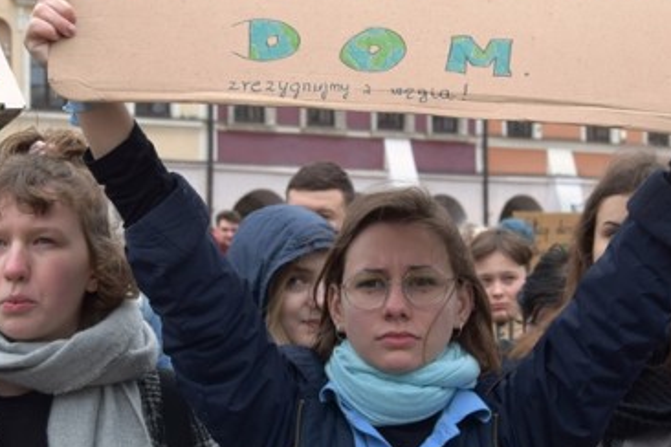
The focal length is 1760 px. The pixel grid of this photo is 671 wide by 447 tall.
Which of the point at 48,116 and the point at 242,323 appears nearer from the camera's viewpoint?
the point at 242,323

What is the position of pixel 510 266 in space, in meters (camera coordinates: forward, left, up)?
(7.27, -0.72, -0.18)

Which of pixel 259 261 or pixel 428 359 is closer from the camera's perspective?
pixel 428 359

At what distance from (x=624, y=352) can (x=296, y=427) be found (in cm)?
59

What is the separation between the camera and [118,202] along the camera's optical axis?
311cm

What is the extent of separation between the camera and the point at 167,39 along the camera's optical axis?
2998mm

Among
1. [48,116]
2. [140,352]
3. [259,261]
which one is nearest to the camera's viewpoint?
[140,352]

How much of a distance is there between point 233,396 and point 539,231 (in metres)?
9.42

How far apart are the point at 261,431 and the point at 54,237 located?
0.66 metres

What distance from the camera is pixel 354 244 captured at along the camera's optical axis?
3.23 m

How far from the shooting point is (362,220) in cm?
324

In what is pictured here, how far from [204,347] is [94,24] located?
59 cm

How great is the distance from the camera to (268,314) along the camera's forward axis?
15.1 feet

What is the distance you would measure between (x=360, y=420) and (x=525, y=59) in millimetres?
696

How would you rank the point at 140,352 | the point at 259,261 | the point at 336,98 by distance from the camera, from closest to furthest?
the point at 336,98 → the point at 140,352 → the point at 259,261

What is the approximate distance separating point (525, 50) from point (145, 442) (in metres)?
1.10

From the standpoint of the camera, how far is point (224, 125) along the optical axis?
1554 inches

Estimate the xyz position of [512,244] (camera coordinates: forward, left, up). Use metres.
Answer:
(7.32, -0.74, -0.09)

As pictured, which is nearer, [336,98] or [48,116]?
[336,98]

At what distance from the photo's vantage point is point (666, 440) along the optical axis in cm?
381

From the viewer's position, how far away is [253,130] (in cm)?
3974

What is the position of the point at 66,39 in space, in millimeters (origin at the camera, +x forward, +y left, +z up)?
(2981, 454, 312)

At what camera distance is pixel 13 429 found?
136 inches
